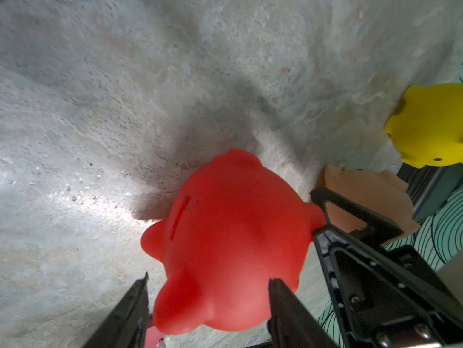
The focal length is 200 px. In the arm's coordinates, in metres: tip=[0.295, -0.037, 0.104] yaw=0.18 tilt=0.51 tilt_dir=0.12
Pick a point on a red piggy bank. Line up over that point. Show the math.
Red piggy bank: at (232, 239)
Going straight down, the gripper lands at: (177, 232)
Error right in the image: about 0.026 m
Error up in the image: about 0.000 m
Image right, in the arm's axes = (cos(yaw), sin(yaw)) = (cos(0.18), sin(0.18)) = (0.984, 0.179)
Image up, in the arm's axes = (-sin(yaw), cos(yaw)) = (-0.179, 0.984)
Move = error right * image right + error up * image up = 0.026 * (0.984, 0.179) + 0.000 * (-0.179, 0.984) = (0.026, 0.005) m
Goal = tip + move = (0.295, -0.037) + (0.026, 0.005) = (0.321, -0.032) m
Distance to move = sqrt(0.026^2 + 0.005^2) = 0.026 m
Lined up before moving (within 0.02 m)? 0.026 >= 0.02, so no
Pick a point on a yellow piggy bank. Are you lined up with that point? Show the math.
Yellow piggy bank: at (441, 129)
Going straight down, the gripper lands at: (177, 232)
Error right in the image: about 0.381 m
Error up in the image: about 0.007 m
Image right, in the arm's axes = (cos(yaw), sin(yaw)) = (cos(0.18), sin(0.18)) = (0.984, 0.179)
Image up, in the arm's axes = (-sin(yaw), cos(yaw)) = (-0.179, 0.984)
Move = error right * image right + error up * image up = 0.381 * (0.984, 0.179) + 0.007 * (-0.179, 0.984) = (0.374, 0.075) m
Goal = tip + move = (0.295, -0.037) + (0.374, 0.075) = (0.669, 0.038) m
Distance to move = sqrt(0.374^2 + 0.075^2) = 0.381 m
Lined up (within 0.02 m)? 0.381 >= 0.02, so no
